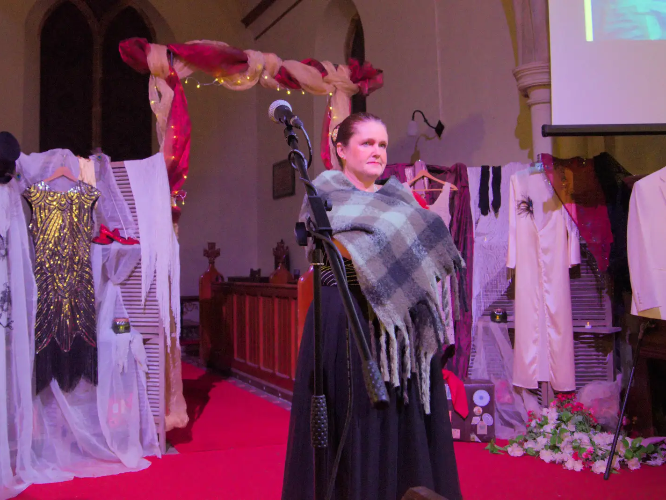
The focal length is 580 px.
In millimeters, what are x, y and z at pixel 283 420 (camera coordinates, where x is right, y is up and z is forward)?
(-369, -1260, 4339)

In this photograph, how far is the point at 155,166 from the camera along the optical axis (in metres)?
3.63

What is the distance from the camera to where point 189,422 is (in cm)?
426

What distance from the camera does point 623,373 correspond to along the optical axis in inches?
149

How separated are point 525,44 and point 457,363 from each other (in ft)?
8.29

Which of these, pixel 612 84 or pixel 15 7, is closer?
pixel 612 84

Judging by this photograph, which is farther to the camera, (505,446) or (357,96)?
(357,96)

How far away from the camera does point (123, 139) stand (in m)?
8.34

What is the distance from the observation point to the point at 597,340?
3.84 m

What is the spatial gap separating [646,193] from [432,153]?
2.90 meters

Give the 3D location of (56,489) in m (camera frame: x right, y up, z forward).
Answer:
(-1.36, -1.18, 2.89)

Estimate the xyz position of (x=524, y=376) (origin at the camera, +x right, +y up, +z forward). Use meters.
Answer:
(1.24, -0.81, 3.74)

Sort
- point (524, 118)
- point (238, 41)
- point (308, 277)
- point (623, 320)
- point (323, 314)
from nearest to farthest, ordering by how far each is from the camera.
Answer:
point (323, 314)
point (308, 277)
point (623, 320)
point (524, 118)
point (238, 41)

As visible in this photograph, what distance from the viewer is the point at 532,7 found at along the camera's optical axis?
4456 mm

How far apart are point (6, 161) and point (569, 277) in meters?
3.37

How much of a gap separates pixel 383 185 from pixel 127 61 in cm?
301

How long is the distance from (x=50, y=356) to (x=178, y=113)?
185cm

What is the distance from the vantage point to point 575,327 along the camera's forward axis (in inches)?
151

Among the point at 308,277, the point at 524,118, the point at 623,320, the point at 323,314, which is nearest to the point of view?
the point at 323,314

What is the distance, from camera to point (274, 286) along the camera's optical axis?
5247 millimetres

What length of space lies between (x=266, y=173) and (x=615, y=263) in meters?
5.87

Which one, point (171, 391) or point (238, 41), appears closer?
point (171, 391)

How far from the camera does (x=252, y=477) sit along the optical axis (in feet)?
10.0
